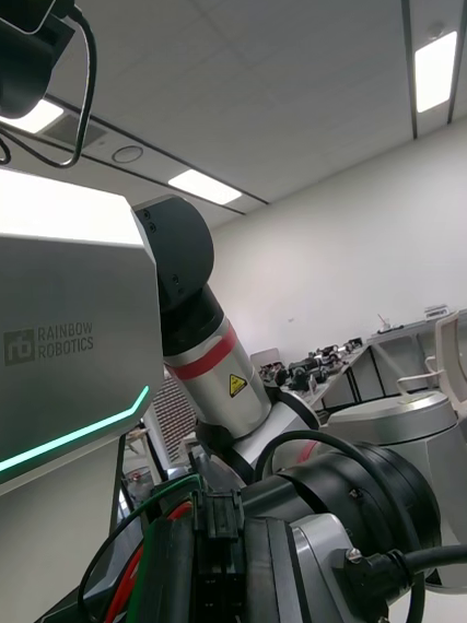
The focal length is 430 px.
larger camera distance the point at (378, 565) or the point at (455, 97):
point at (455, 97)
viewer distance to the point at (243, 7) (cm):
225
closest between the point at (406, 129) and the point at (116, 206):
point at (116, 206)
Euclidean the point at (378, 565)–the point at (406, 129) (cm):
497
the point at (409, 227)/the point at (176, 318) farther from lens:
point at (409, 227)
